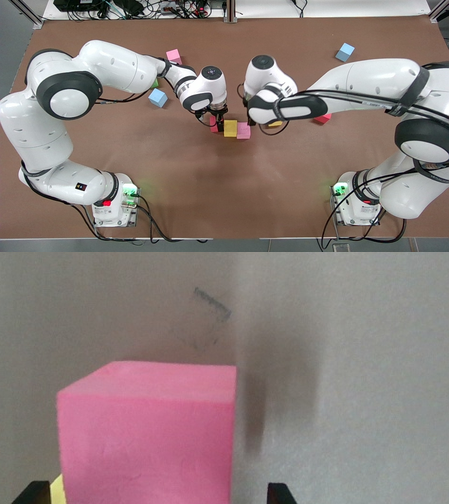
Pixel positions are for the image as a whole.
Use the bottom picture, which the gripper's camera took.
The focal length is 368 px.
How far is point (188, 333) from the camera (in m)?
0.171
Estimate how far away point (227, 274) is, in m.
0.164
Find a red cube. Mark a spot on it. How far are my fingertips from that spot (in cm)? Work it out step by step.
Where the fingertips would meet: pixel (159, 503), depth ≈ 16.4 cm
Red cube: pixel (149, 460), depth ≈ 11.8 cm
Forward = object depth - fingertip depth = 11.8 - 16.4 = -4.6 cm
Right of the fingertips ≈ 0.0 cm
Down from the fingertips ≈ -3.1 cm
Straight-line distance = √(forward² + right² + down²) = √((-4.6)² + 0.0² + (-3.1)²) = 5.5 cm
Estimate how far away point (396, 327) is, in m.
0.157
